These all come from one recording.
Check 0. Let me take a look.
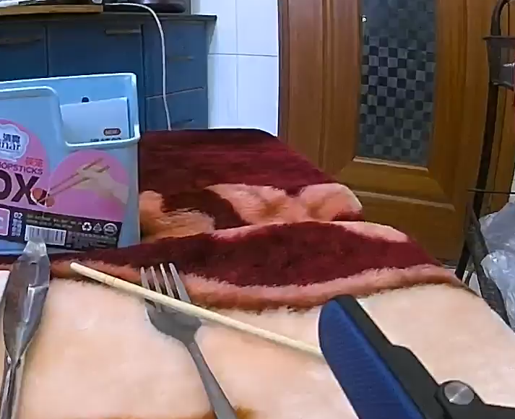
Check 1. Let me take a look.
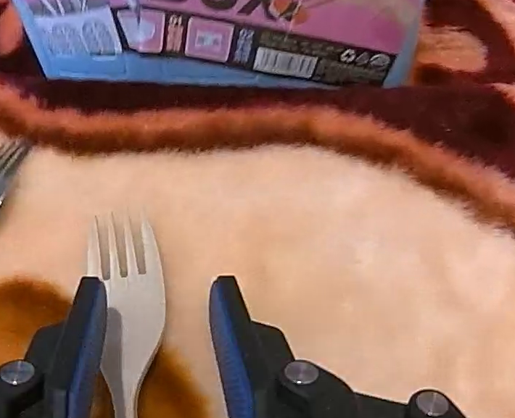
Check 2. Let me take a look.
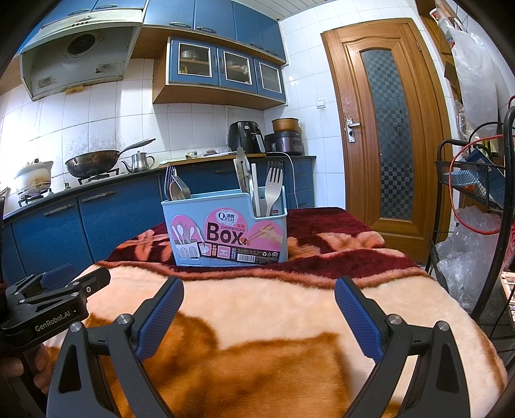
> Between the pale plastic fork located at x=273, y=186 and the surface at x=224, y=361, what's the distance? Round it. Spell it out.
twenty-five centimetres
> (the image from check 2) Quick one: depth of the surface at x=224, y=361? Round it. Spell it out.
thirteen centimetres
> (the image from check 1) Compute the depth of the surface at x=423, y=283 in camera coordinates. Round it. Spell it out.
fourteen centimetres
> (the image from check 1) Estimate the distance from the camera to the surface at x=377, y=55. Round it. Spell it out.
eighteen centimetres
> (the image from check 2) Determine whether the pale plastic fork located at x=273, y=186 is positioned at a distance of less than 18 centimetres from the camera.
no
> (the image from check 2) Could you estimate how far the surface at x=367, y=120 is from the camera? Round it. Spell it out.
one hundred eight centimetres
